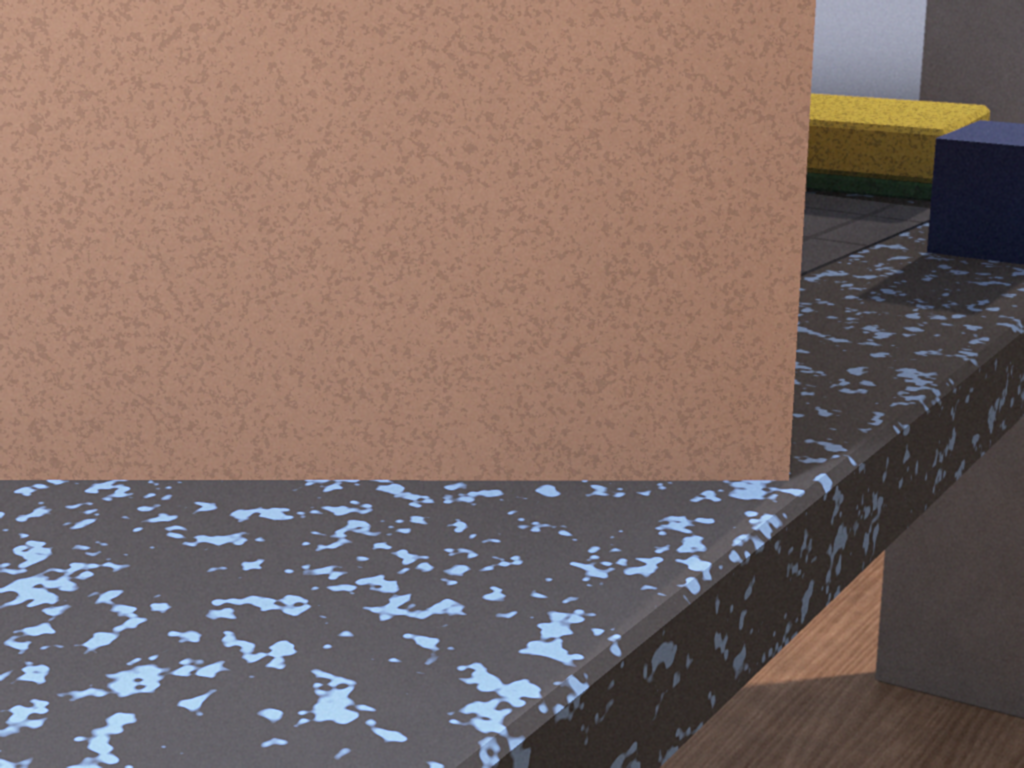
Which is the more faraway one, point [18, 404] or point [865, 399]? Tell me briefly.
Probably point [865, 399].

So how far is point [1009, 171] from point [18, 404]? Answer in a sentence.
I get 298 mm.

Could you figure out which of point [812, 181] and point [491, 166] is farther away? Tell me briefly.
point [812, 181]

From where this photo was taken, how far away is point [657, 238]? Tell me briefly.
303 mm from the camera.

